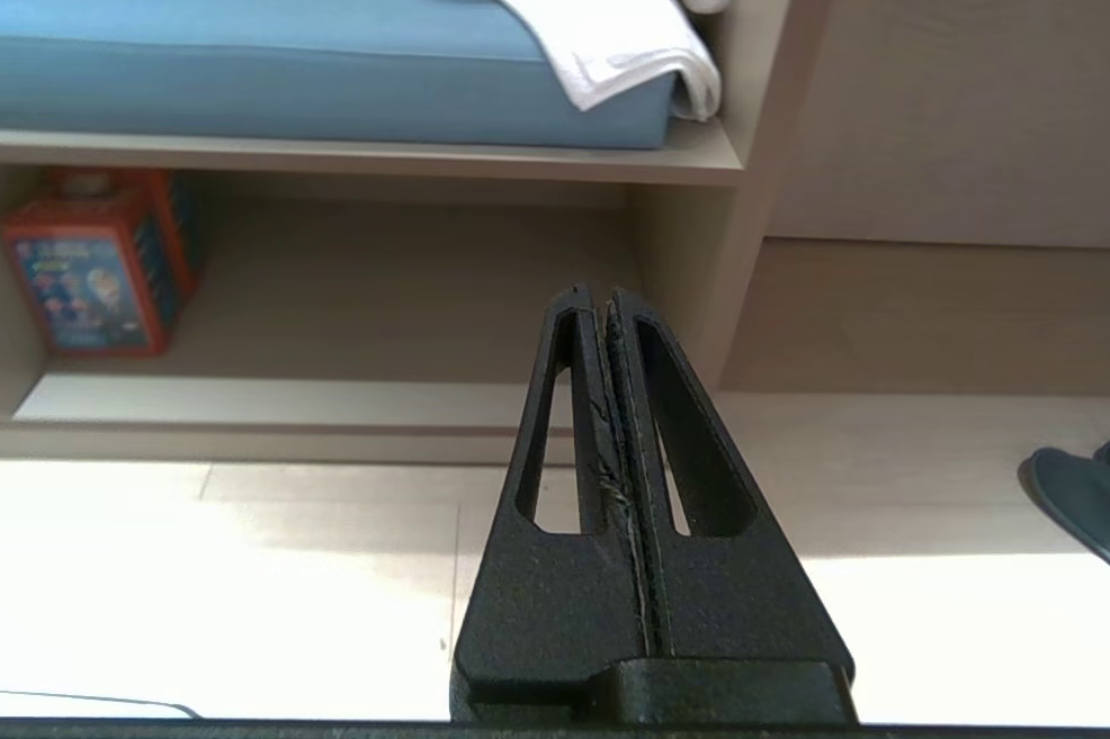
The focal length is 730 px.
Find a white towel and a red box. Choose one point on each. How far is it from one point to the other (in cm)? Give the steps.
White towel: pixel (610, 26), depth ≈ 62.3 cm
Red box: pixel (84, 245), depth ≈ 81.3 cm
Difference across the image ≈ 59.6 cm
Depth difference = 81.3 - 62.3 = 19.0 cm
Total distance = sqrt(difference across the image^2 + depth difference^2) = sqrt(59.6^2 + 19.0^2) = 62.6 cm
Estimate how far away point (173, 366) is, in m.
0.91
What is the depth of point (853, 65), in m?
1.13
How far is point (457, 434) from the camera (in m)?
0.88
